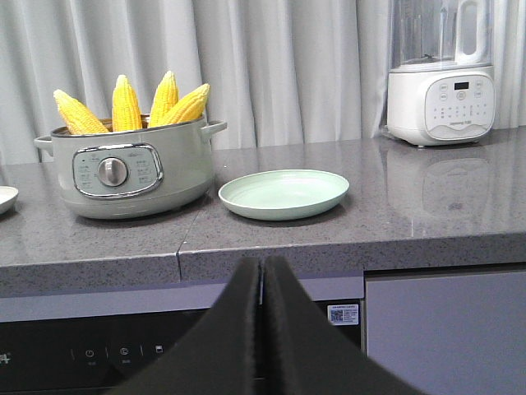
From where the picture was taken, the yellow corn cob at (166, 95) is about 72.3 cm away.
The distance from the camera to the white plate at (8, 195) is 73.0 cm.
